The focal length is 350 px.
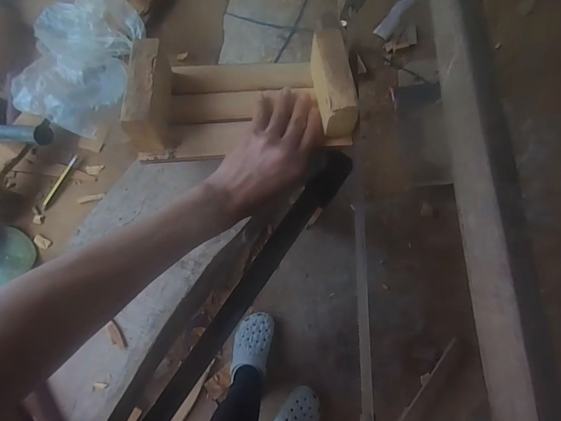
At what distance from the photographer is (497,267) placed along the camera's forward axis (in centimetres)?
20.2

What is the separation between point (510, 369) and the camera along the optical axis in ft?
0.61

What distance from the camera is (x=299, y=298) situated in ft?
3.75

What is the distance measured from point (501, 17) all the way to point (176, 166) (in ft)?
4.48

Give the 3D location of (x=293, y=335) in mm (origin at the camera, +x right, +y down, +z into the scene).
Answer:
(41, 406, 1133)

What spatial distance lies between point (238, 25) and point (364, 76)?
0.49m

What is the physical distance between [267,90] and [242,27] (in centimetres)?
98.3

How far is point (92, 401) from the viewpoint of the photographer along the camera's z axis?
417mm

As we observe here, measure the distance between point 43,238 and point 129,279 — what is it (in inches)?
11.44

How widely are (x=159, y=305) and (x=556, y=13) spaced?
1.57 metres

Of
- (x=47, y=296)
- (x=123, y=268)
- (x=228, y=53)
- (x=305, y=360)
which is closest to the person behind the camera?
(x=47, y=296)

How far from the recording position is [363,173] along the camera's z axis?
117.9 cm

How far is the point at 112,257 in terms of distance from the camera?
0.30m

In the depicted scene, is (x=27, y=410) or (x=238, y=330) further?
(x=238, y=330)

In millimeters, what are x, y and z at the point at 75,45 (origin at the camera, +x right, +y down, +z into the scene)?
(-283, -229, 481)

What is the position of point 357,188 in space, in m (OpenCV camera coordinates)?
(0.260, -0.075, 1.176)

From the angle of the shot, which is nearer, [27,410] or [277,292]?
[27,410]

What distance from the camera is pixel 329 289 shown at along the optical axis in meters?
1.14

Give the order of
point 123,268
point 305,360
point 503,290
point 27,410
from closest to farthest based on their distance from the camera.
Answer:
point 503,290 → point 123,268 → point 27,410 → point 305,360

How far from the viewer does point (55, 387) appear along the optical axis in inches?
16.79

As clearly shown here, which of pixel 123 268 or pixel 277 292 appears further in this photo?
pixel 277 292

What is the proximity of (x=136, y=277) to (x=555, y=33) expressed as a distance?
1.55m

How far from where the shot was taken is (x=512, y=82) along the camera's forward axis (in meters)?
1.25
